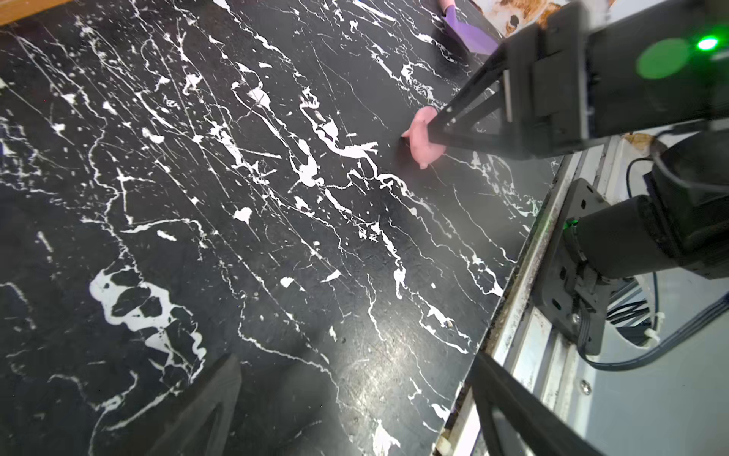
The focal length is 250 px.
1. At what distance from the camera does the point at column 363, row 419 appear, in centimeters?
15.1
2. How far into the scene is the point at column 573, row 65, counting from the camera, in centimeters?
11.6
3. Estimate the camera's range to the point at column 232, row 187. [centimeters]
17.5
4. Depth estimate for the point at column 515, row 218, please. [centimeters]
26.6
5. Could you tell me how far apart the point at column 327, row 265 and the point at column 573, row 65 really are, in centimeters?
16.5
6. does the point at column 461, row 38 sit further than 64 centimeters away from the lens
no
